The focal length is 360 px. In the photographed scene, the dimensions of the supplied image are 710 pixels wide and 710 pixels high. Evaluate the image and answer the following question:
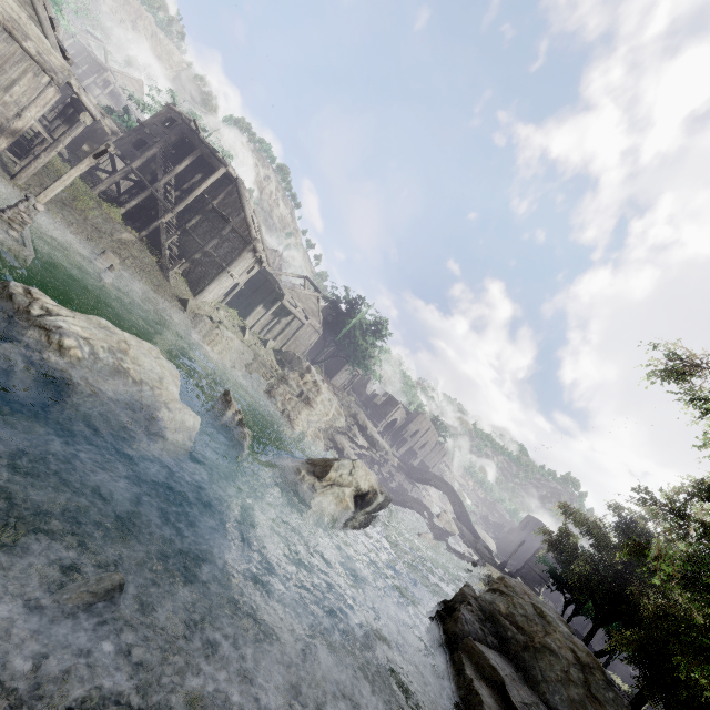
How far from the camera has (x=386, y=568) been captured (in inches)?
735

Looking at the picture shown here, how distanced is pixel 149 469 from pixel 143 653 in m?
5.75

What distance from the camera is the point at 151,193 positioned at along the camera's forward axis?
26859mm

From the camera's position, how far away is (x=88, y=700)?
4223 mm

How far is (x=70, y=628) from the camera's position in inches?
191

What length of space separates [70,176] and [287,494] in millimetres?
15421

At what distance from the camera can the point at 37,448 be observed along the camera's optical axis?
301 inches

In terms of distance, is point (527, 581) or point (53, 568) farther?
point (527, 581)

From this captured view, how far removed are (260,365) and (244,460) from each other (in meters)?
18.3

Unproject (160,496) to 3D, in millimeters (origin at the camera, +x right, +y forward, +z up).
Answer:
(-5223, 9523, -3794)

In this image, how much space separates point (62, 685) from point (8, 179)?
2322cm

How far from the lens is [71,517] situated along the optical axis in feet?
22.2

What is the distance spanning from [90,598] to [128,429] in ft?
20.1

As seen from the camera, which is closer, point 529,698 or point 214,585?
point 214,585

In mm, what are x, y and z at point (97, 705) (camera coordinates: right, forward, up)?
(-3128, 4305, -4244)

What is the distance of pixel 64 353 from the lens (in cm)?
922

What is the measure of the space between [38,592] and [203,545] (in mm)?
4399

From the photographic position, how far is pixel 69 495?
7254mm

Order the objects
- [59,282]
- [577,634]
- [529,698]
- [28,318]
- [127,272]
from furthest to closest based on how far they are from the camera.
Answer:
[577,634] → [127,272] → [59,282] → [529,698] → [28,318]

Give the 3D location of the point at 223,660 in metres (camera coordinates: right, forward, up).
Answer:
(-2.31, 6.23, -5.37)

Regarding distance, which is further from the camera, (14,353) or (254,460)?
(254,460)

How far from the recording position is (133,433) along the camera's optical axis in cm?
1045

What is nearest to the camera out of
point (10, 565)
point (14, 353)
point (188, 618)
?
point (10, 565)
